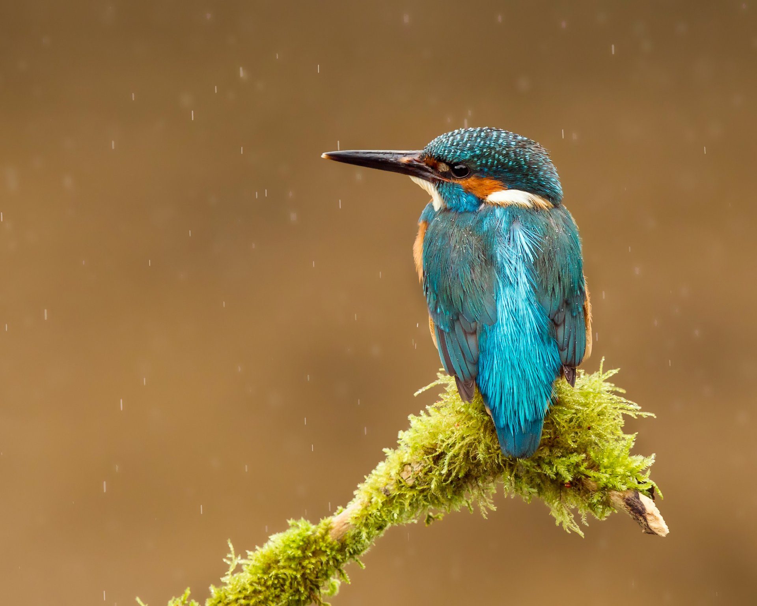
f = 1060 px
- Test: the bird near (496, 273) width greater than 10 cm? Write 1 for yes and 0 for no.
- 0
- How far is the bird near (496, 273) from where the picture was taken? Reply in plain English.
- About 36.6 cm from the camera.
